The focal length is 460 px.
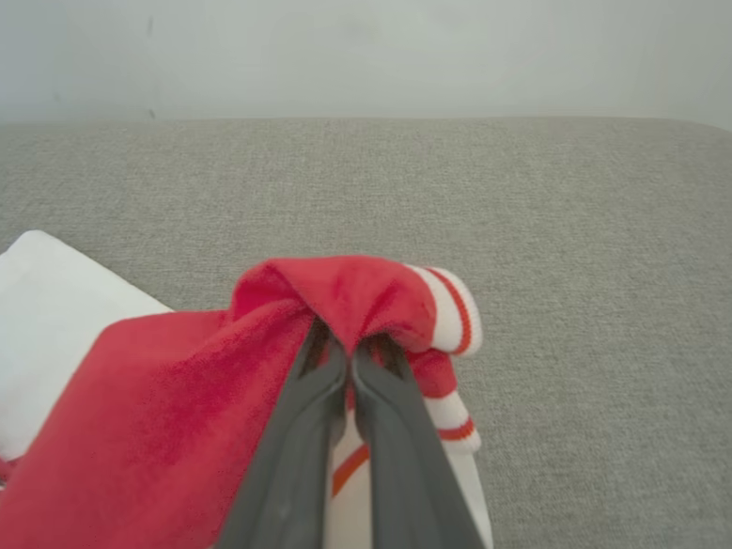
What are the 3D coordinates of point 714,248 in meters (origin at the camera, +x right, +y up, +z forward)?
(0.194, 0.015, 0.250)

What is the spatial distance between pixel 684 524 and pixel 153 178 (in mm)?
305

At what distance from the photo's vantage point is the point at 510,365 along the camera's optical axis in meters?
0.193

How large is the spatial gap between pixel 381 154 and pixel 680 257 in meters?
0.183

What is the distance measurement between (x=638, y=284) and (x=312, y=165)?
0.635ft

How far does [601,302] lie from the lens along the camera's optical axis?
21.8 cm

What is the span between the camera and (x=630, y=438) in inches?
6.84

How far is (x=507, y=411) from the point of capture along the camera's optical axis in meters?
0.179

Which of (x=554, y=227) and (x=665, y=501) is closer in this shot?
(x=665, y=501)

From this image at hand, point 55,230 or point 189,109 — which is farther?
point 189,109

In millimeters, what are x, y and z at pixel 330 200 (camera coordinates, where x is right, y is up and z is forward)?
(-20, 42, 261)

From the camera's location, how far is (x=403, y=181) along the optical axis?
277 millimetres

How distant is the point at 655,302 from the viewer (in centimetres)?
22.0

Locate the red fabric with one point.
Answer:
(349, 295)

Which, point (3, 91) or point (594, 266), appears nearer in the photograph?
point (594, 266)

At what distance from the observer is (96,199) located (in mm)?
256

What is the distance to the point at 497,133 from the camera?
327 mm

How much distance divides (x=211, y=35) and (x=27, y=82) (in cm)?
20.3
